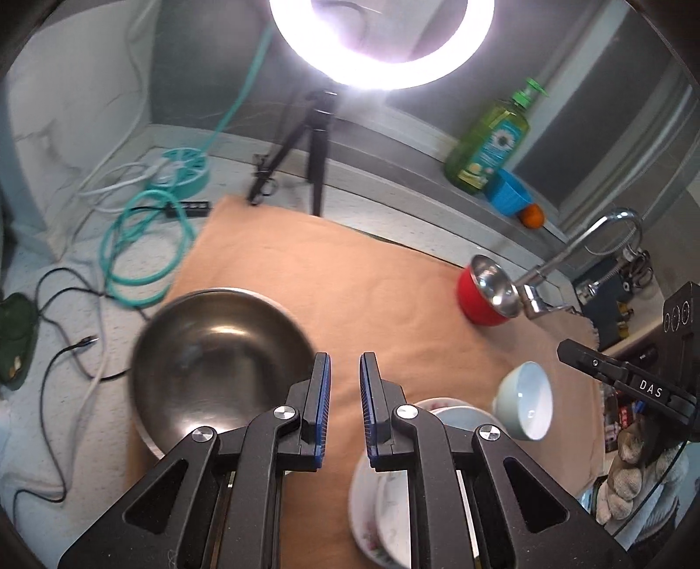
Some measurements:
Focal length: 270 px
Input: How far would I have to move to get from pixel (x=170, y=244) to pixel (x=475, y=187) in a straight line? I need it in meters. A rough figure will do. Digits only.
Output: 0.54
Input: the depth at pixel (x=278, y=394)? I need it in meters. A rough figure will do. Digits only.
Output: 0.19
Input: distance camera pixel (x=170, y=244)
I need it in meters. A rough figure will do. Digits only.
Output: 0.30
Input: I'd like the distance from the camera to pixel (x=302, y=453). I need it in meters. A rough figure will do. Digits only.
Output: 0.07
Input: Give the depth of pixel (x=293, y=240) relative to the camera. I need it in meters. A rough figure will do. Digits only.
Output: 0.33
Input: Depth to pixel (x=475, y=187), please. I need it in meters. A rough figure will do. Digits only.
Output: 0.47
